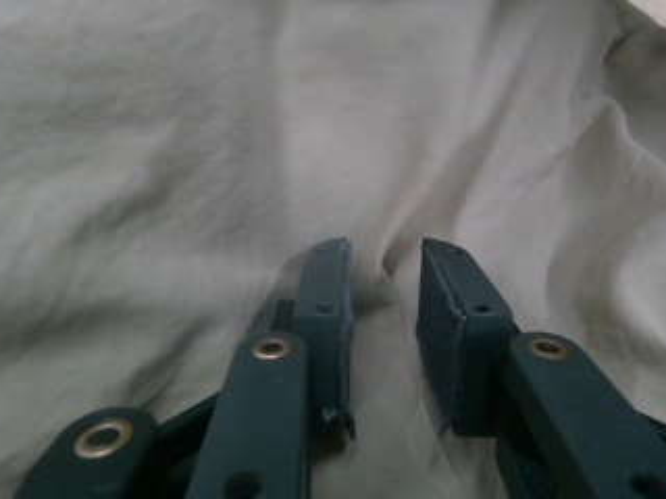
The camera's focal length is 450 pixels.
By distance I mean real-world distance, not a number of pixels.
Find the distance between point x=234, y=300 and point x=90, y=369. about 3.1 centimetres
Order point x=265, y=240 and point x=296, y=111 by distance to the camera: which is closest? point x=265, y=240
which is deeper point x=284, y=163 or point x=252, y=302 point x=284, y=163
How far is it from point x=265, y=240 over to point x=252, y=302? about 1.9 centimetres
From where this photo was taken, how far away is point x=234, y=300? about 10.2 centimetres
Along the optical axis, what's the offset from point x=90, y=369 to point x=398, y=84? about 6.9 centimetres
